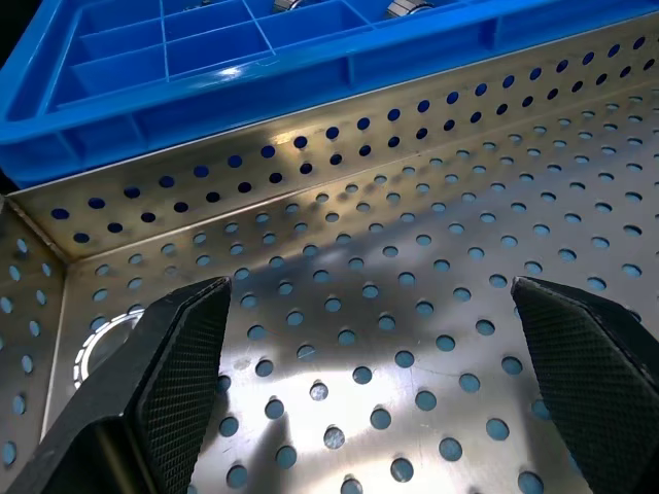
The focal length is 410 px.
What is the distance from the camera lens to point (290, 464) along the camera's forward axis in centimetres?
11.7

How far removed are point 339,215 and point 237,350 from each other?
7.6cm

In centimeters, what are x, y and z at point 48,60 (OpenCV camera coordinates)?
(-15.2, -10.4, 21.9)

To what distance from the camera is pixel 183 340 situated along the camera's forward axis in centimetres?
7.2

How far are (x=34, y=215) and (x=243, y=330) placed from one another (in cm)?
10.1

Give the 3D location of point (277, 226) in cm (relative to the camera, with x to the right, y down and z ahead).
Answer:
(-2.2, -1.0, 18.5)

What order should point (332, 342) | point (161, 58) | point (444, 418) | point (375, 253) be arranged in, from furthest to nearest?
point (161, 58)
point (375, 253)
point (332, 342)
point (444, 418)

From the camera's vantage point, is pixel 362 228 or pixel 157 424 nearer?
pixel 157 424

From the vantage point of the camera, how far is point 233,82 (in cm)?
15.6

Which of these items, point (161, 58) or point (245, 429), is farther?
point (161, 58)

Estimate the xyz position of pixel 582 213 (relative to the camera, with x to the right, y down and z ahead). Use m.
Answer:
(0.107, -0.015, 0.167)

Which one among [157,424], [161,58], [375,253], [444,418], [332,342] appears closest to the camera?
[157,424]

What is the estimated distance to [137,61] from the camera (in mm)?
243

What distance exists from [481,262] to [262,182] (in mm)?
102

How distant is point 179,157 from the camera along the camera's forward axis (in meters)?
0.168

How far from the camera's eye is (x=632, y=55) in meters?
0.211

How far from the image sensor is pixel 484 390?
124 millimetres

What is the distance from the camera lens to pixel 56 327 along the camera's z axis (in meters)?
0.160

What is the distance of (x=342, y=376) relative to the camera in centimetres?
13.3

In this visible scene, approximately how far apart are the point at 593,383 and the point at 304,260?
0.115m

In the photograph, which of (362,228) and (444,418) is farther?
(362,228)

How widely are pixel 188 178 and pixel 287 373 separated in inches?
3.72

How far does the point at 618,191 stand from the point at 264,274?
0.155 meters
